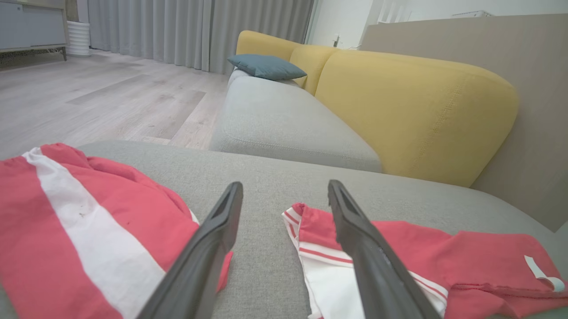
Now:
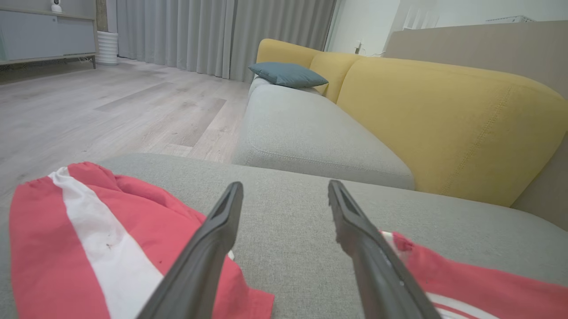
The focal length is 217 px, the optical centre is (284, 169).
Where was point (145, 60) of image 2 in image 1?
[119, 52]
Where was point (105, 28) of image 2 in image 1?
[76, 18]
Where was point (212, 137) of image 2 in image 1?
[191, 130]
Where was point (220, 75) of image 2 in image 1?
[199, 67]
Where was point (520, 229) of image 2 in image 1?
[469, 203]
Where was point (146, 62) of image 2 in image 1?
[121, 54]
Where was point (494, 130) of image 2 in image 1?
[450, 116]
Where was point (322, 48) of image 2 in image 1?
[302, 41]
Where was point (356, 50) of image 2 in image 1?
[335, 43]
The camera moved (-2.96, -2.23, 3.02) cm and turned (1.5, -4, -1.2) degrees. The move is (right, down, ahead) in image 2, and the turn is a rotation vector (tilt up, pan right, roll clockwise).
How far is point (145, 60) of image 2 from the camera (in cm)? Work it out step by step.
Match in image 1: (119, 52)
Lens distortion: too large to triangulate
Depth by eye ~ 321.0 cm
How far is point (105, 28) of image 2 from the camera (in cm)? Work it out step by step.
Match in image 1: (76, 18)
Lens distortion: too large to triangulate
Depth by eye ~ 247.3 cm
